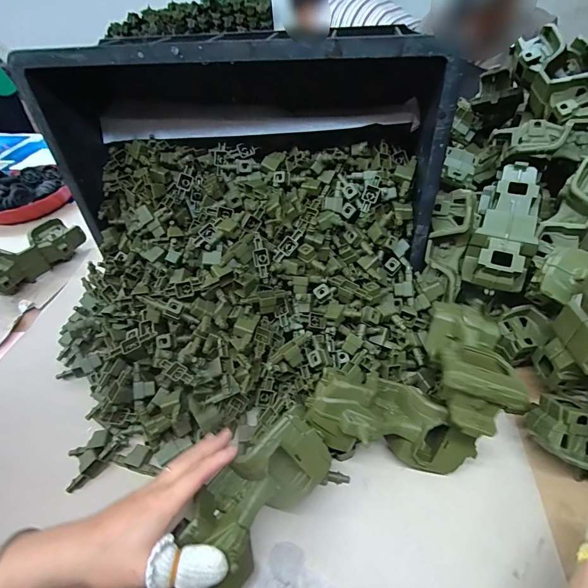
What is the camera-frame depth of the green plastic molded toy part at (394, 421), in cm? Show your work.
Opposite edges: (306, 403), (475, 440)
Real size across the line of sight ≈ 18.5 cm
Size in pixels = sqrt((475 - 306)^2 + (440 - 403)^2) = 173 px
Focal length ≈ 350 px
Depth = focal length * real size / size in pixels = 350 * 18.5 / 173 = 37.4 cm
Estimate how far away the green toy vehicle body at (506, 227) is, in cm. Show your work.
Opposite edges: (525, 162), (490, 289)
Real size across the line of sight ≈ 17.7 cm
Size in pixels = sqrt((525 - 490)^2 + (289 - 162)^2) = 132 px
Depth = focal length * real size / size in pixels = 350 * 17.7 / 132 = 46.9 cm
